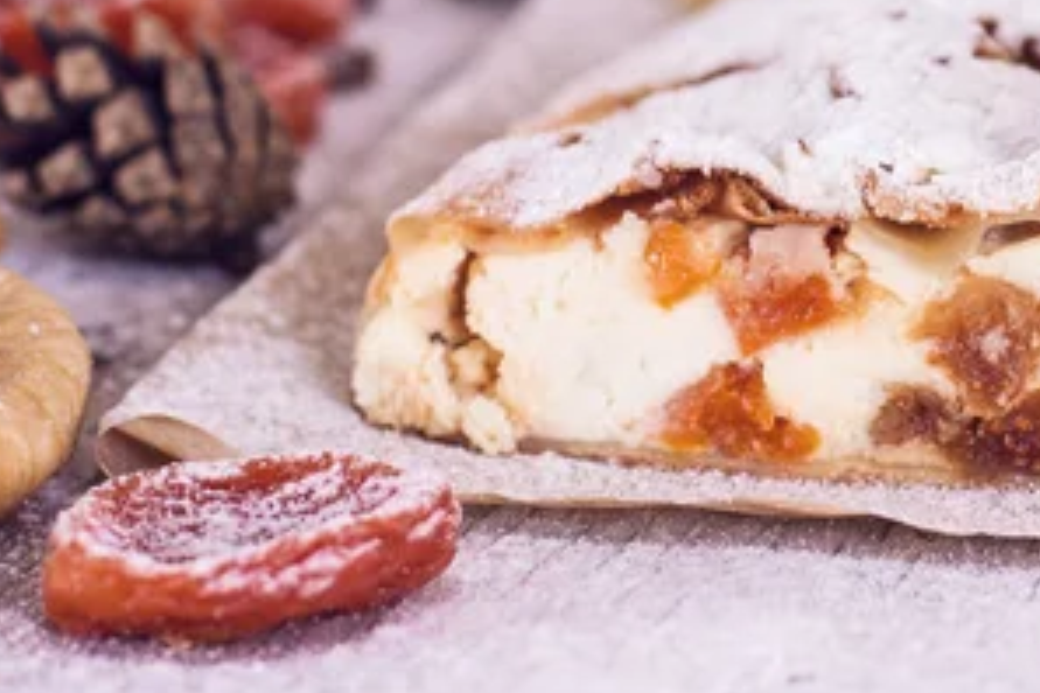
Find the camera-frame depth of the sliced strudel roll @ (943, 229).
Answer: 46.3 centimeters
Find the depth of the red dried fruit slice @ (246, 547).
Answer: 43.2 centimeters
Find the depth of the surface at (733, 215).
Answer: 46.5 centimeters
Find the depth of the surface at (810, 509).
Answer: 45.1 centimeters
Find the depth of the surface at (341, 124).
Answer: 56.7 centimeters
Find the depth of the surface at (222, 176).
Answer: 51.6 centimeters
